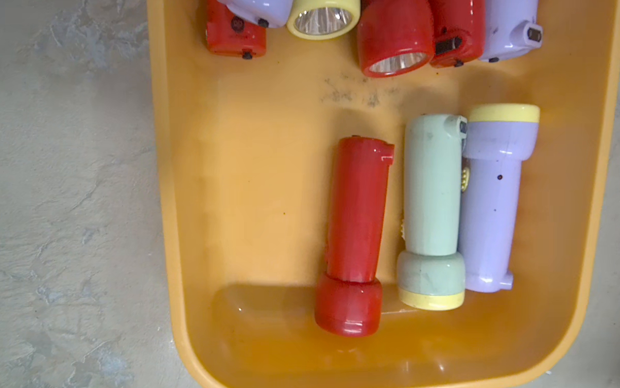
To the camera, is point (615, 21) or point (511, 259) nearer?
point (615, 21)

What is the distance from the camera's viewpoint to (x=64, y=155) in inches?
9.00

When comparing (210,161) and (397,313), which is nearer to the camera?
(210,161)

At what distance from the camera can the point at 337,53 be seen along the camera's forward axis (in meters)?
0.247

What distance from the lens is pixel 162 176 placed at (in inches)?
6.69

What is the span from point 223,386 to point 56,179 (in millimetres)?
169

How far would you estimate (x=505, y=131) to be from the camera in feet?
0.742

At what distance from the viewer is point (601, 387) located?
30.0 cm

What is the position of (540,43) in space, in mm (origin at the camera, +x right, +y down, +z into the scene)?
(149, -90, 236)

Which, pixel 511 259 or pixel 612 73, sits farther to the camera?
pixel 511 259

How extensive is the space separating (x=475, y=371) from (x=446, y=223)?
9.1cm

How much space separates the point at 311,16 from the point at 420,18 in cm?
6.3

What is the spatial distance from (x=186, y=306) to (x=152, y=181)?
0.096 meters

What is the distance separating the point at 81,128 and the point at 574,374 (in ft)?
1.414

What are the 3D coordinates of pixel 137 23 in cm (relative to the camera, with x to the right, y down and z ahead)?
(-11.1, -10.2, 23.2)

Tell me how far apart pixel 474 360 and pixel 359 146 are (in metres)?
0.154

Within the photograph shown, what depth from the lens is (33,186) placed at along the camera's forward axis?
0.226 meters

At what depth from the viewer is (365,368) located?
21.8 centimetres

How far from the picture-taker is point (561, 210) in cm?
22.2

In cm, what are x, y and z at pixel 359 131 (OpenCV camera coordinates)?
(3.5, -4.0, 25.3)

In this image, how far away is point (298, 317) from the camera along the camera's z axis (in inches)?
9.80
